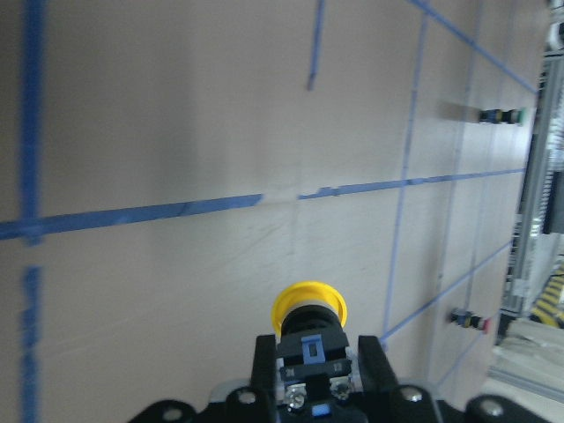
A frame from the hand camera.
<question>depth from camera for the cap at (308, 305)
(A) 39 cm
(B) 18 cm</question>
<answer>(B) 18 cm</answer>
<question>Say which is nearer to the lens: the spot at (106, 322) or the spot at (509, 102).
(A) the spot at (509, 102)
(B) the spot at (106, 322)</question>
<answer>(B) the spot at (106, 322)</answer>
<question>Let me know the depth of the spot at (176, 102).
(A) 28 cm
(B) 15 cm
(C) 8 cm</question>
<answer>(A) 28 cm</answer>
